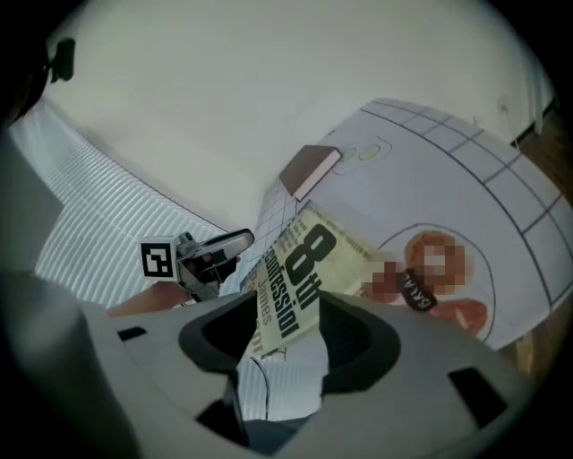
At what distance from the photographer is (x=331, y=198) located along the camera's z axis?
25.7 centimetres

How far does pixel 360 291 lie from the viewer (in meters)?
0.137

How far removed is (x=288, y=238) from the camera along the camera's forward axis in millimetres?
241

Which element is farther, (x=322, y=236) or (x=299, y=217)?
(x=299, y=217)

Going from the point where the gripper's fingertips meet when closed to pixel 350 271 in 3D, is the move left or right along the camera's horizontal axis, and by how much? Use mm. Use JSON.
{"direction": "right", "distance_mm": 70}

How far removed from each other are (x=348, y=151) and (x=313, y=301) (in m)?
0.329

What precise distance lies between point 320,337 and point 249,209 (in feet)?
1.645

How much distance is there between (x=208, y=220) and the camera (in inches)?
16.22

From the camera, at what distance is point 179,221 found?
0.367 m

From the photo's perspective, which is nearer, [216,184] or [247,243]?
[247,243]

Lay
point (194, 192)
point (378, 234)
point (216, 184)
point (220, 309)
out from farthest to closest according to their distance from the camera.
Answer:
point (216, 184), point (194, 192), point (378, 234), point (220, 309)

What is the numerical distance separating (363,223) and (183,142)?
0.713 m

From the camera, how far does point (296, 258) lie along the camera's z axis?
0.197m

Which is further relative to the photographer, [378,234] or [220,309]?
[378,234]

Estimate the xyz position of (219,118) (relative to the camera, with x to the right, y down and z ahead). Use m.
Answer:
(-0.260, -0.422, 0.408)

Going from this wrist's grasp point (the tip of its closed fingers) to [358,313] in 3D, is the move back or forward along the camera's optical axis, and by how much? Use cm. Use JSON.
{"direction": "back", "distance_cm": 5.0}

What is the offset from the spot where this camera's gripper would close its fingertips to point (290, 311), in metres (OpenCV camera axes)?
(0.011, 0.053, 0.048)

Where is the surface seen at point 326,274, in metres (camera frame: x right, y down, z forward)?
(0.044, 0.053, 0.144)

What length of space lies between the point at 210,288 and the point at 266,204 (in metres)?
0.399

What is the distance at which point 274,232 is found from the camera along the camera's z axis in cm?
37.5

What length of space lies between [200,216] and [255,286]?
0.307 m

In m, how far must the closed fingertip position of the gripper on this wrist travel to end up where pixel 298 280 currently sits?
0.072

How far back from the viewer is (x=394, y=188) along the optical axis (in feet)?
0.520

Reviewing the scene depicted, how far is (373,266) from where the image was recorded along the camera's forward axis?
0.108 m

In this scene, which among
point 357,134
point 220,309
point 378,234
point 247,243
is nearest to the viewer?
point 220,309

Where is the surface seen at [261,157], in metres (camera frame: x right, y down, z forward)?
(-0.107, -0.299, 0.532)

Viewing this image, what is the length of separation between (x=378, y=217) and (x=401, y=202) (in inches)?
1.46
